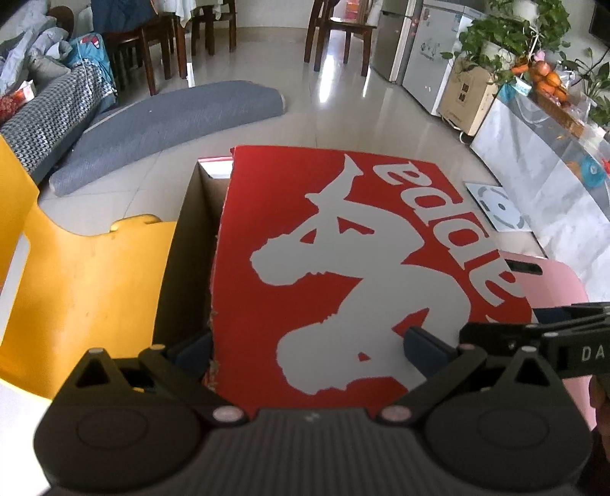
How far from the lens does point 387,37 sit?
1.603 metres

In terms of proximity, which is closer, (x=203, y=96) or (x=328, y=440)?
(x=328, y=440)

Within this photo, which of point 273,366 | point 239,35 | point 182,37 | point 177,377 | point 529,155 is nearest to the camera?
point 177,377

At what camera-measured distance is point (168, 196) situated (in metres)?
0.759

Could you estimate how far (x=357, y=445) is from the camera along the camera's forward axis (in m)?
0.048

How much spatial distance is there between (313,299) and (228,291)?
0.050 meters

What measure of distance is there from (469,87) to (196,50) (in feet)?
7.607

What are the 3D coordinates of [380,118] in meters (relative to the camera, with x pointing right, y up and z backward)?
(0.337, 0.709, -1.245)

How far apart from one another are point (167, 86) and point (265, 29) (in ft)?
7.367

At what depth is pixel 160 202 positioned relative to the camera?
742 millimetres

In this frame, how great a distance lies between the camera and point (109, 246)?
1.084 feet

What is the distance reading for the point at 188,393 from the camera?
0.215ft

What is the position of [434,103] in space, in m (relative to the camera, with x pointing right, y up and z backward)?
(0.689, 0.898, -1.318)

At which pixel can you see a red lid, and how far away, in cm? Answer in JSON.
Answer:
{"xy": [342, 275], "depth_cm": 17.8}

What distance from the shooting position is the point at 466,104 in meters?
1.081

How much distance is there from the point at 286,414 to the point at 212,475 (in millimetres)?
23

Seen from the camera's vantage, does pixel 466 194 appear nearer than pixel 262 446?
No

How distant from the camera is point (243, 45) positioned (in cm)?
208.9
